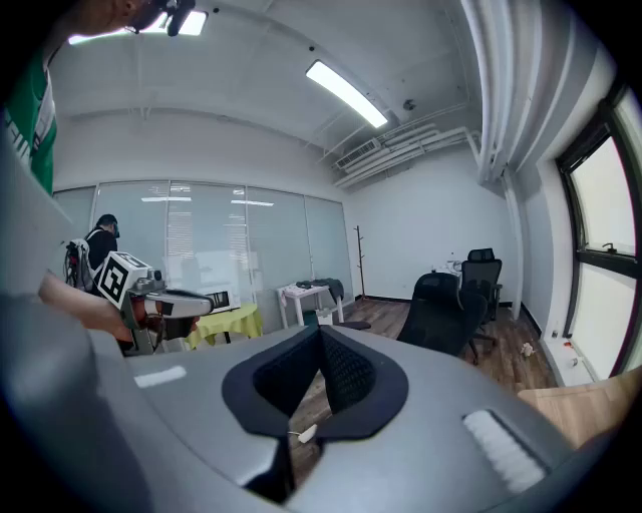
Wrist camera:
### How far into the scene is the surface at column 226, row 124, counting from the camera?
Somewhere near 192.0 centimetres.

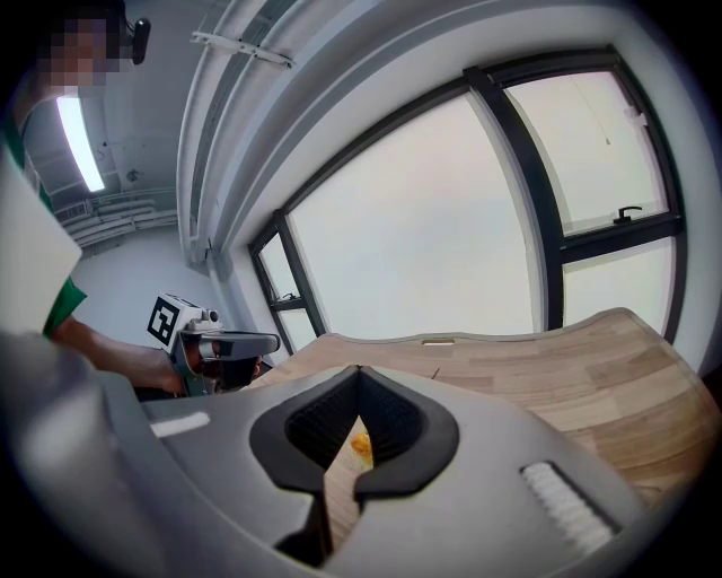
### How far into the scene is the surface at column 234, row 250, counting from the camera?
Somewhere near 185.6 centimetres.

